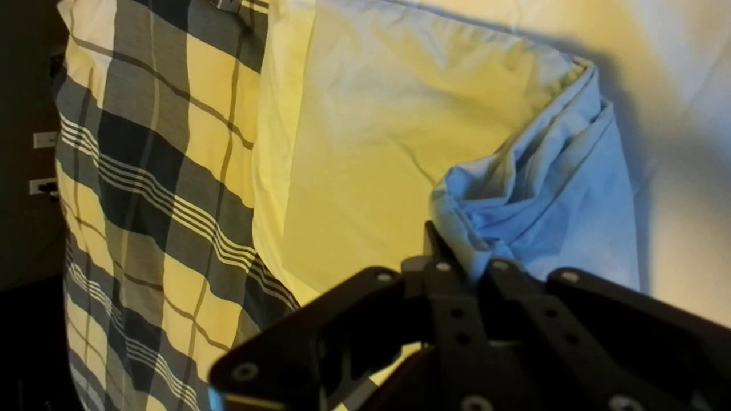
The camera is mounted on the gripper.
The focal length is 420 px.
How far does the camera sit from the surface at column 340, row 89? -> 11.7 in.
How far does the camera sit from the surface at column 694, row 234? -> 8.3 in.
How far does the camera sit from the surface at column 376, row 29? -> 10.8 in.
How far does the camera sit from the surface at column 386, row 212? -> 11.9 in.
